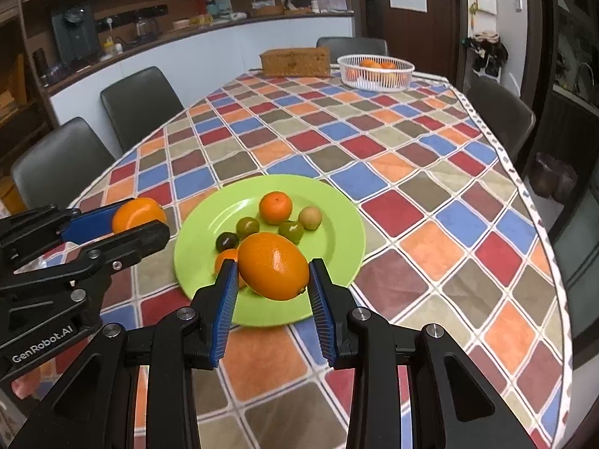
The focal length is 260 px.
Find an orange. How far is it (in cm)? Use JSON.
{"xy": [272, 265], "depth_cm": 10.9}
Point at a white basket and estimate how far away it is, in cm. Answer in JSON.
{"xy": [371, 79], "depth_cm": 66.4}
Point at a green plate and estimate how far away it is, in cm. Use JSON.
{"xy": [338, 241], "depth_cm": 27.0}
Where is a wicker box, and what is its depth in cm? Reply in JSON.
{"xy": [300, 60], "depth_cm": 81.7}
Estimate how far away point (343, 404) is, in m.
0.151
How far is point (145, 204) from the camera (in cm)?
14.1
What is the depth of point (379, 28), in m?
1.712
